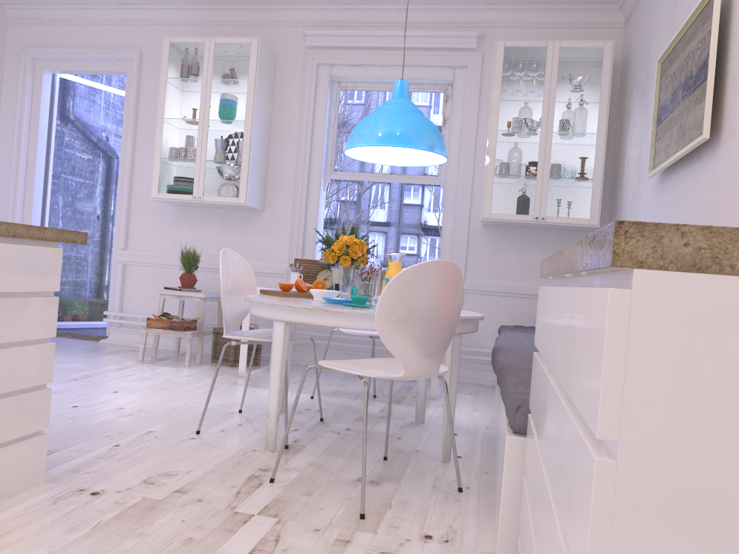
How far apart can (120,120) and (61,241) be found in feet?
16.3

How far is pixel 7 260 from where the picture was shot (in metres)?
1.98

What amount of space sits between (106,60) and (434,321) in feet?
16.0

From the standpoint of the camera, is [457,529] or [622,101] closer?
[457,529]

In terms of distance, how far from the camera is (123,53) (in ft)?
18.8

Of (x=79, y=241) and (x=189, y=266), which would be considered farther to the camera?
(x=189, y=266)

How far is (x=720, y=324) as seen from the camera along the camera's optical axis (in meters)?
0.61

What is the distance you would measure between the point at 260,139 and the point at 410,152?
6.30 ft

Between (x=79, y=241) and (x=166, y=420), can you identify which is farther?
(x=166, y=420)

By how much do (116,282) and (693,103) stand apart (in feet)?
15.4

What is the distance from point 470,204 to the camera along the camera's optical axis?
17.0 ft

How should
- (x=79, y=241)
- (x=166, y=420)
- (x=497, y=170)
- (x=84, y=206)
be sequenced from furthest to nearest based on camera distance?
1. (x=84, y=206)
2. (x=497, y=170)
3. (x=166, y=420)
4. (x=79, y=241)

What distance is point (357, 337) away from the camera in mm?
5270

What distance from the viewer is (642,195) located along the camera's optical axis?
389cm

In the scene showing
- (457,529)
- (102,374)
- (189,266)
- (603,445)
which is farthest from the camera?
(189,266)

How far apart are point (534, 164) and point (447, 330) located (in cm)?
275

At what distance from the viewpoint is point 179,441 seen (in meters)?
2.80

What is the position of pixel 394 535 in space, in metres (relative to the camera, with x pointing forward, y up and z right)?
(1.97, -0.77, 0.08)

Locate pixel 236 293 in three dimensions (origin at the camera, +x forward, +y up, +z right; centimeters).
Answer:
(327, -8, -66)

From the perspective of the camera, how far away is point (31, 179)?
597 cm

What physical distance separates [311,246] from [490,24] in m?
2.26

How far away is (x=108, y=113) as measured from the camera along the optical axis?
6.62 m

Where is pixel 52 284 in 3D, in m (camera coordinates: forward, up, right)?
(2.19, -0.03, -1.06)
